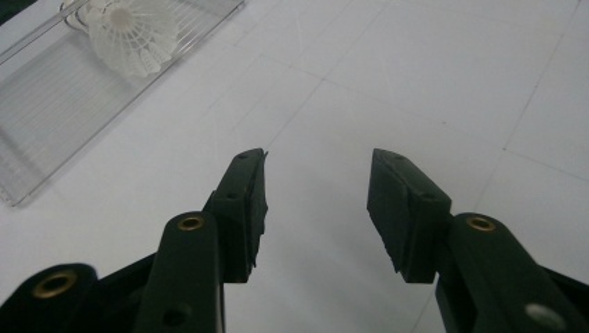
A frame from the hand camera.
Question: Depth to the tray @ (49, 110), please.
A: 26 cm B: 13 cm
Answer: A: 26 cm

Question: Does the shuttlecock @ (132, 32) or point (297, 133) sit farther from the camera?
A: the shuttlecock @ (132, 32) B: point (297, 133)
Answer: A: the shuttlecock @ (132, 32)

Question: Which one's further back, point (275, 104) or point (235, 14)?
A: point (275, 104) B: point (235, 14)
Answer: B: point (235, 14)

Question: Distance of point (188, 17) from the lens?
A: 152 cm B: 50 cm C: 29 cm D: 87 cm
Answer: C: 29 cm

